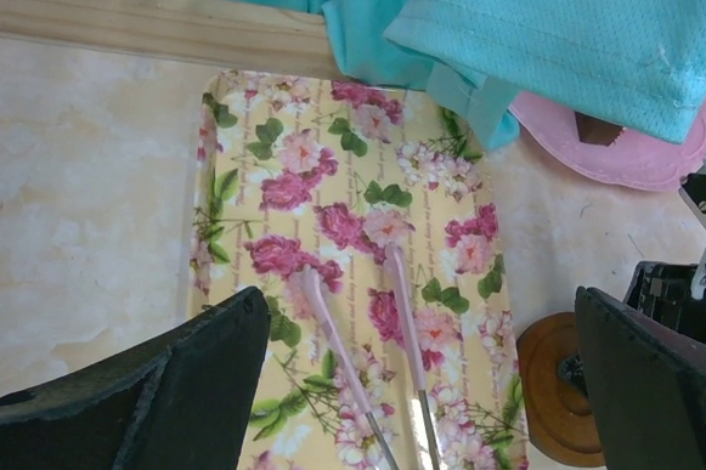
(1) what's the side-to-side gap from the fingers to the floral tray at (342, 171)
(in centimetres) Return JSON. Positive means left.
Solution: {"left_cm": 5.8}
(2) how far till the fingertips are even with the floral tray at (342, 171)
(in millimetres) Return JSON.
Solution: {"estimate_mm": 204}
